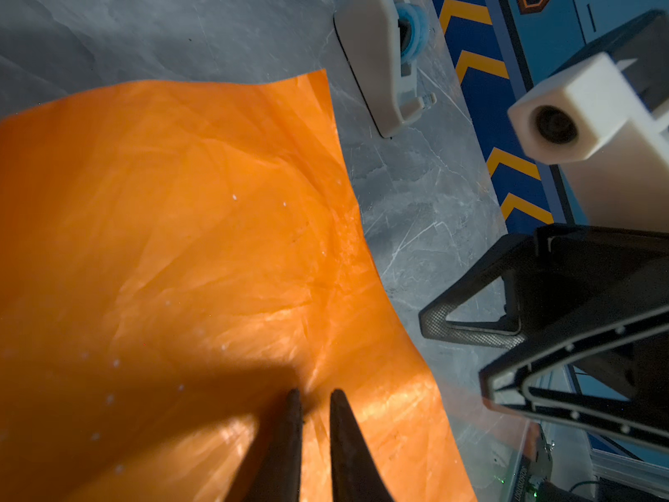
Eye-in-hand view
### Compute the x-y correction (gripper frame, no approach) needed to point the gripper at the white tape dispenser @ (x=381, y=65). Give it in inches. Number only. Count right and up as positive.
2.3, 4.3

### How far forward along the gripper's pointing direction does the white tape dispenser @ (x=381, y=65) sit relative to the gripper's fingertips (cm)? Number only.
23.2

